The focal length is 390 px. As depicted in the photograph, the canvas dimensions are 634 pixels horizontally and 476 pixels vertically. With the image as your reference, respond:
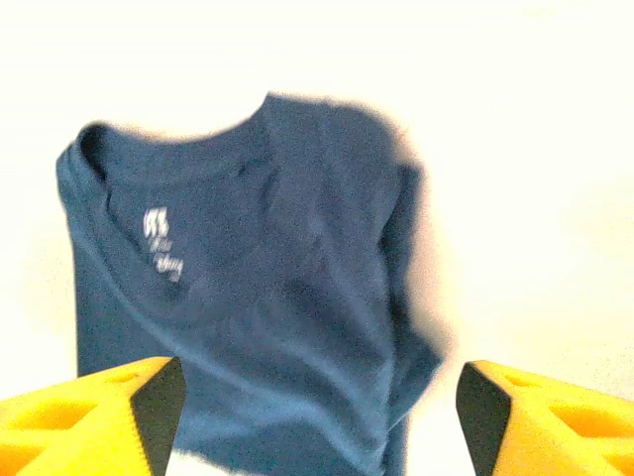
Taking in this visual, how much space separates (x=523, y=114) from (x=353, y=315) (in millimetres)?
92

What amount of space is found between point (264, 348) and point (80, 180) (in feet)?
0.557

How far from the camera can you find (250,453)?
0.191m

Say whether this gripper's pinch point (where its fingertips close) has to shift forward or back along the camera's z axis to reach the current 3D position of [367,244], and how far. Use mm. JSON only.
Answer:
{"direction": "forward", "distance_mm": 46}

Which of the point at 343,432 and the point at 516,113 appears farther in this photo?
the point at 343,432

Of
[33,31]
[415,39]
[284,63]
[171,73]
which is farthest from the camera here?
[33,31]

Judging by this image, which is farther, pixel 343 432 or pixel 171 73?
pixel 171 73

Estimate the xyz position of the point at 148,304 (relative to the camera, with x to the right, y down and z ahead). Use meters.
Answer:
(-0.087, 0.035, 0.203)

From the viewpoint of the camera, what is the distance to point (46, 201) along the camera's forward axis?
0.322 m

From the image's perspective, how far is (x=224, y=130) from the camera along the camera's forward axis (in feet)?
0.625

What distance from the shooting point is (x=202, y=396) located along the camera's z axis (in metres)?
0.192

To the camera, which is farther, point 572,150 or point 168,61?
point 168,61

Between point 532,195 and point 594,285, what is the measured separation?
0.112 feet

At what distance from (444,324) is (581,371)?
0.045 metres

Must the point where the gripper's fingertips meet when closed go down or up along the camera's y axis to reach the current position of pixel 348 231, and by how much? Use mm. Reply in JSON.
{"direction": "up", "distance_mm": 36}

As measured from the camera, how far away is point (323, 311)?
0.504 ft

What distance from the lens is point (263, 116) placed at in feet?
0.574

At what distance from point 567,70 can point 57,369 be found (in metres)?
0.399

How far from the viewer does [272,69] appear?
0.187m

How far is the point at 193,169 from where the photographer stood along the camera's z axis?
0.639ft

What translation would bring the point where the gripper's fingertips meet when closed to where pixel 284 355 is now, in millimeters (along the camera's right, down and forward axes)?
(-14, 15, 66)

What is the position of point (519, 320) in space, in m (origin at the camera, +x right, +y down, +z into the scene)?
(0.072, 0.029, 0.135)

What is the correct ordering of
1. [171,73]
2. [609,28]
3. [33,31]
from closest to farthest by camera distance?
[609,28]
[171,73]
[33,31]

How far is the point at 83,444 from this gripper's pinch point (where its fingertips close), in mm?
51

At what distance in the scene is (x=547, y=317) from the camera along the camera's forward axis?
0.131m

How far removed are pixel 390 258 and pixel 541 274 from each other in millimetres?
52

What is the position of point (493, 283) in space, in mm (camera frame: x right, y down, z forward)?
(64, 16, 139)
